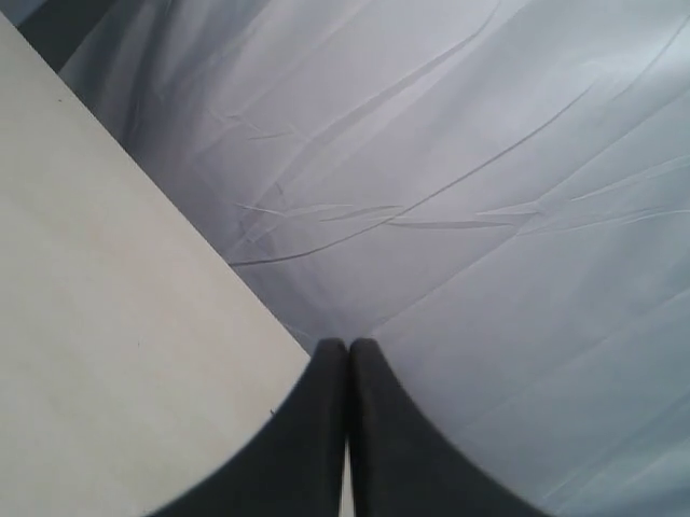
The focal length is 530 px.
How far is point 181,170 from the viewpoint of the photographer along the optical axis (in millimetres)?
841

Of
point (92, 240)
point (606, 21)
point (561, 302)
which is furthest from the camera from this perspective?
point (561, 302)

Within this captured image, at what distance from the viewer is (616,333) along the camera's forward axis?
2.878 feet

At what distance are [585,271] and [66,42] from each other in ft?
3.098

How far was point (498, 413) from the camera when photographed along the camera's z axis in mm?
933

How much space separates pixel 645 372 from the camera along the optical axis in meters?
0.891

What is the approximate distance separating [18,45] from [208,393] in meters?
0.431

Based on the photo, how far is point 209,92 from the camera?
81.1cm

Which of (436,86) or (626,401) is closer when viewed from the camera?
(436,86)

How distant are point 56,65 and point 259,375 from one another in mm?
688

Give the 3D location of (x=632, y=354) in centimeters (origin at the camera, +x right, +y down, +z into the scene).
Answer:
(47.7, 19.9, 88.5)

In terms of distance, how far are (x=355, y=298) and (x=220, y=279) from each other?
10.97 inches

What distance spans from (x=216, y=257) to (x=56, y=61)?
522 millimetres

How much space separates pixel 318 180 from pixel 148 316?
0.398 meters

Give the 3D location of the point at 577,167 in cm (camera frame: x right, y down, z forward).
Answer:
(35.2, -10.1, 80.6)

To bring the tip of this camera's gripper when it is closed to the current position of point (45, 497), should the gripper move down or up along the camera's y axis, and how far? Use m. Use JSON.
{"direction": "down", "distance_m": 0.115}

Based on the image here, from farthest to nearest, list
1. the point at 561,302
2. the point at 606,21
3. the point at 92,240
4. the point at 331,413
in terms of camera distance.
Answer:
1. the point at 561,302
2. the point at 606,21
3. the point at 92,240
4. the point at 331,413

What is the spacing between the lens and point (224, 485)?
6.4 centimetres

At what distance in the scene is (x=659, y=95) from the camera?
29.98 inches

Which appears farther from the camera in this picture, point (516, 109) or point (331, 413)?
point (516, 109)

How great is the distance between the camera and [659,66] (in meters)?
0.752

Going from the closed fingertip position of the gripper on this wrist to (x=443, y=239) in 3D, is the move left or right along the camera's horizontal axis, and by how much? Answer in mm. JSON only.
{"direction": "right", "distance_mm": 158}

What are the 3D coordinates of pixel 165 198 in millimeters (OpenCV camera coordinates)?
(-223, -45, 668)

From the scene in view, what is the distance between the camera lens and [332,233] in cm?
84.6

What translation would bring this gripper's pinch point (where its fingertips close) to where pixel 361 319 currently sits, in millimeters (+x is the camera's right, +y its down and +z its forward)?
(29, 110, 766)

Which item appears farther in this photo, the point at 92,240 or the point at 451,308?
the point at 451,308

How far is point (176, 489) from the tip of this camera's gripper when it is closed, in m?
0.333
